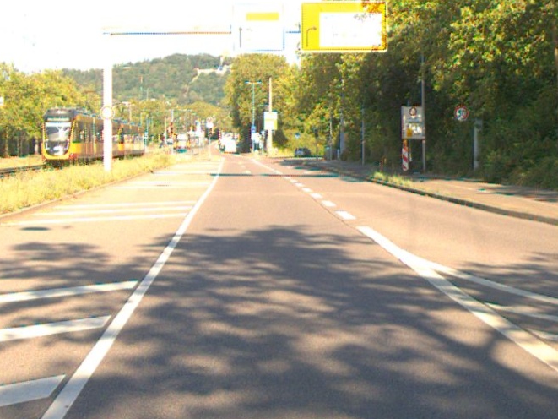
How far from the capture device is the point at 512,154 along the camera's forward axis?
50047 millimetres

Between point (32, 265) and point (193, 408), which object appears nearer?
point (193, 408)

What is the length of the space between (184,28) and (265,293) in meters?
44.3

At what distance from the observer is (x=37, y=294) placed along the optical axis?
1407cm

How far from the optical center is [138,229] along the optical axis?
24798 millimetres

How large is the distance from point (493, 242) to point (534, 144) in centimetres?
2695

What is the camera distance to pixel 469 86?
58299 mm

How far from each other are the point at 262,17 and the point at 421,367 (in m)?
48.5

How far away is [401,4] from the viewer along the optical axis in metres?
55.4

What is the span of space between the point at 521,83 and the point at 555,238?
38.6 m

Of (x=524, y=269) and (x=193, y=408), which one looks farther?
(x=524, y=269)

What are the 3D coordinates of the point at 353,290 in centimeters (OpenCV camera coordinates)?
(81, 83, 1491)

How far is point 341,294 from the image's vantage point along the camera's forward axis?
14.4 m

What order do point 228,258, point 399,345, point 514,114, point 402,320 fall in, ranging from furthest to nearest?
point 514,114 > point 228,258 > point 402,320 > point 399,345

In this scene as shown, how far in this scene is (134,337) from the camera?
36.3ft

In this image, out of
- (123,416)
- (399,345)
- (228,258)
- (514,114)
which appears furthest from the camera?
(514,114)

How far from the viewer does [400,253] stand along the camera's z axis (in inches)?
779

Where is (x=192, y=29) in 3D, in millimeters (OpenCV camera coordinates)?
(-3661, -7275, 57823)

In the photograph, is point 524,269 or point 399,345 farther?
point 524,269

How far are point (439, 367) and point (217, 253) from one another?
999 cm

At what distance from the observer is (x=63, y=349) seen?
34.1 feet

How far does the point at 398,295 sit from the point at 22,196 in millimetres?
17163

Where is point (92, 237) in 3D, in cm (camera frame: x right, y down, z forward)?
(-305, 43, 2240)
